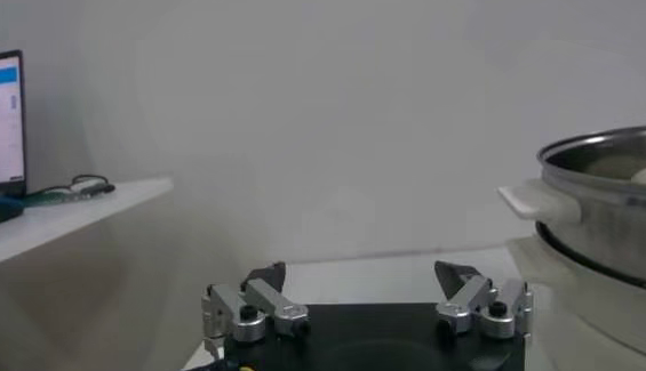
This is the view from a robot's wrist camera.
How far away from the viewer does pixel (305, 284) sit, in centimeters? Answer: About 64.3 centimeters.
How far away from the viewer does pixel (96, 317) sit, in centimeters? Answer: About 85.6 centimeters.
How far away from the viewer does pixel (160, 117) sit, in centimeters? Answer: About 72.4 centimeters.
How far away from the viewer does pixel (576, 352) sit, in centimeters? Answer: About 31.5 centimeters.
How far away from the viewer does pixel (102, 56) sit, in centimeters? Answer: About 71.6 centimeters.
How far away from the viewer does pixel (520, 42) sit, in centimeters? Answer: About 58.3 centimeters.
